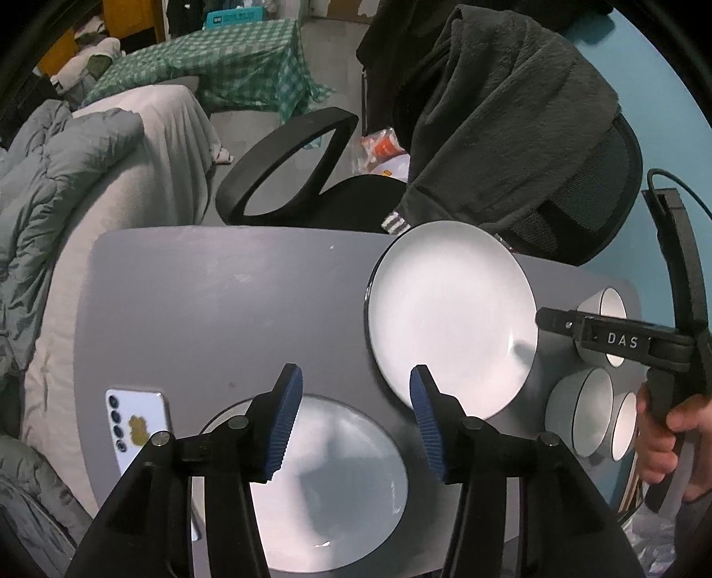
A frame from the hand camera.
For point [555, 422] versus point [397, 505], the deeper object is point [555, 422].
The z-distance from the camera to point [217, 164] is 93.6 cm.
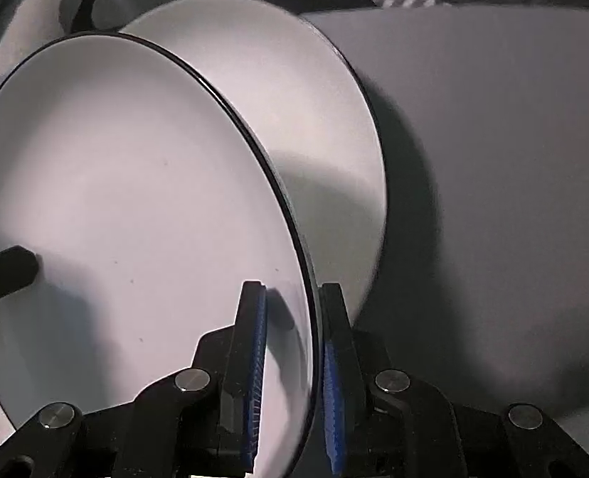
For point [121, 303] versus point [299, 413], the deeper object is point [121, 303].
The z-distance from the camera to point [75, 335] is 16.6 cm.
